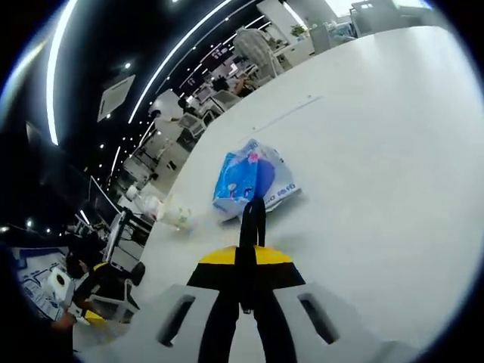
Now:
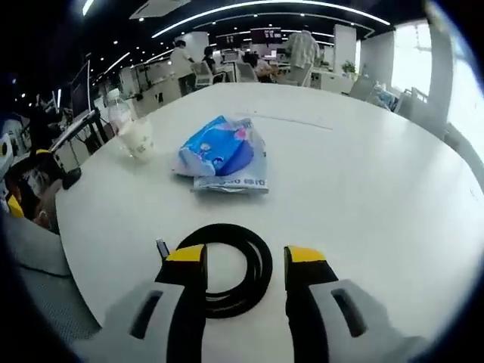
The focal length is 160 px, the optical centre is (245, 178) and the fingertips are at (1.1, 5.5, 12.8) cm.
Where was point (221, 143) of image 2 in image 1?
[243, 174]
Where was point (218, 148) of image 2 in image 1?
[243, 180]
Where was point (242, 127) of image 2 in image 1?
[251, 150]
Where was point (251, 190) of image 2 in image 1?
[287, 198]
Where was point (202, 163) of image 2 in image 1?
[236, 202]
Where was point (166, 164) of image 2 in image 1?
[209, 219]
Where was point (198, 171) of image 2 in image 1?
[237, 209]
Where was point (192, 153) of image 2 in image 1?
[224, 199]
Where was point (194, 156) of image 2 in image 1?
[227, 200]
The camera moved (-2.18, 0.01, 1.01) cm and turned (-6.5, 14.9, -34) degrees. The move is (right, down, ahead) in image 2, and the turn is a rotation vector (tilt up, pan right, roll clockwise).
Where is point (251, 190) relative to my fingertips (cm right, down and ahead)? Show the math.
Match in image 1: (287, 198)
Lens distortion: small
With the camera's turn undone = (287, 198) rotated by (6.5, -14.9, 34) degrees = (234, 188)
Parallax in x = 234 - 251 = -17 px
Pixels from centre = 234 - 245 = -11 px
Depth = (focal length * move right - pixels from centre * move ahead) / parallax = (160 * (-2.18) - (-11) * 1.01) / (-17) = (-348.8 - (-11.11)) / (-17) = -337.69 / (-17) = 19.9 cm
Right of the camera = (x - centre x) * depth / focal length = (251 - 245) * 19.9 / 160 = 0.7 cm
Down from the camera = (y - centre y) * depth / focal length = (190 - 178) * 19.9 / 160 = 1.5 cm
Offset = (right, down, depth) - fingertips = (0.7, 1.5, 19.9) - (1.1, 5.5, 12.8) = (-0.4, -4.0, 7.1) cm
Is that point where the fingertips would close? no
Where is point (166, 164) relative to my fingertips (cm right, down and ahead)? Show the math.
Match in image 1: (209, 219)
Lens distortion: too large to triangulate
Estimated depth: about 29.1 cm
Right of the camera: about -15.6 cm
Down from the camera: about -2.8 cm
Offset = (right, down, depth) - fingertips = (-15.6, -2.8, 29.1) - (1.1, 5.5, 12.8) = (-16.7, -8.3, 16.3) cm
Is that point where the fingertips would close? no
